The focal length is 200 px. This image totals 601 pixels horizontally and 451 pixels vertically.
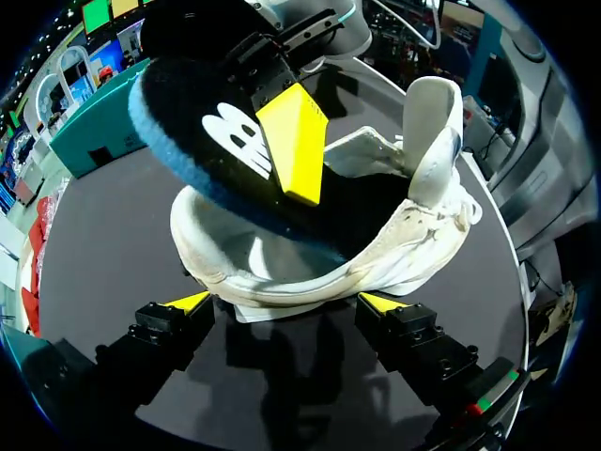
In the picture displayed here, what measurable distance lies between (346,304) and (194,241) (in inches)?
5.74

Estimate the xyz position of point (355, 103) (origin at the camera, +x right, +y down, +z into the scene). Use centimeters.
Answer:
(13.2, -25.1, 34.6)

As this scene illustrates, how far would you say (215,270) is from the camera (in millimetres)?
83

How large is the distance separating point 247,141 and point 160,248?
19.9cm

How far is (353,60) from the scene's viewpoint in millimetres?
575

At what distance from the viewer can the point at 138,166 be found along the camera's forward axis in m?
0.260

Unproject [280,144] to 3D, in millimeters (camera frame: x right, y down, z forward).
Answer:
(-4, -26, 63)

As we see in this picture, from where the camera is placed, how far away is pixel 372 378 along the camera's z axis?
0.131 metres

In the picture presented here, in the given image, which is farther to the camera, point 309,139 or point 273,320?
point 273,320

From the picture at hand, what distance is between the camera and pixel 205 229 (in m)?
0.081

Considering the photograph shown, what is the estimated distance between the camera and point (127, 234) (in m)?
0.198

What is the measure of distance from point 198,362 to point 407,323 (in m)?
0.177

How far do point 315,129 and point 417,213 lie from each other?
0.210 ft

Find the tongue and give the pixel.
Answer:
(432, 132)

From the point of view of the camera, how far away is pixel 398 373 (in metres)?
0.130

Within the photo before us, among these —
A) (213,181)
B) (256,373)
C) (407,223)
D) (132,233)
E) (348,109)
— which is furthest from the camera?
(348,109)

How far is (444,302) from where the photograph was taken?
0.161m

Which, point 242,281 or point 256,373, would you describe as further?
point 256,373
